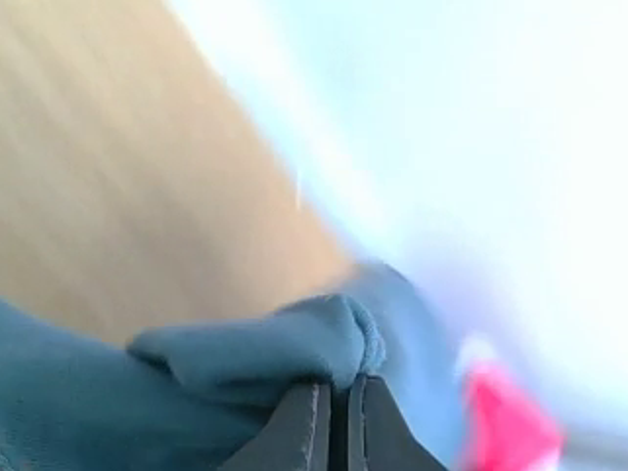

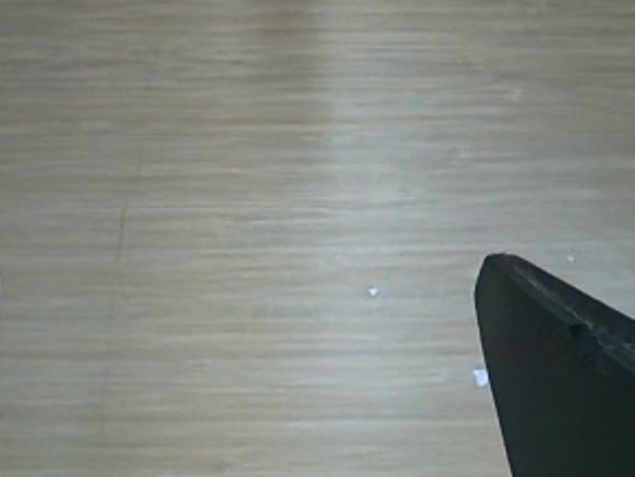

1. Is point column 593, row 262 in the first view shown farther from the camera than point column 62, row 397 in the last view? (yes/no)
yes
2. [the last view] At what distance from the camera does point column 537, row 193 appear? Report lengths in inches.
13.8
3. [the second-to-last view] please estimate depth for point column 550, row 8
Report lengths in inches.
15.8
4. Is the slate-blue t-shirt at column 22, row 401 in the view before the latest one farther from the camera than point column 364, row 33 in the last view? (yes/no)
no
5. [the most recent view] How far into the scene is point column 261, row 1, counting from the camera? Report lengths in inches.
12.7
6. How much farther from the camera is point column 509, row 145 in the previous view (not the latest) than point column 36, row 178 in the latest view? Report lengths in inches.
6.2
